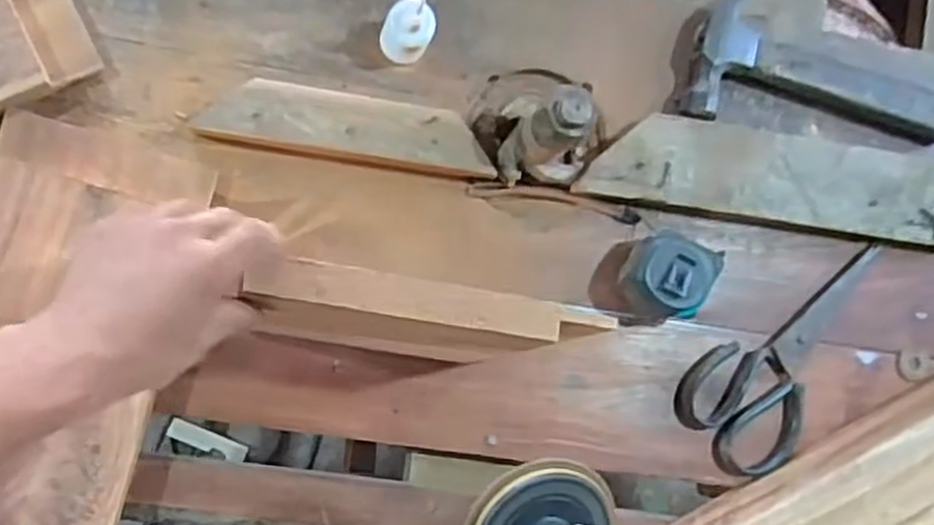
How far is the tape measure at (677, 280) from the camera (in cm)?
62.9
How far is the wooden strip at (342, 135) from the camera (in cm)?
60.2
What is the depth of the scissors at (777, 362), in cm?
65.9
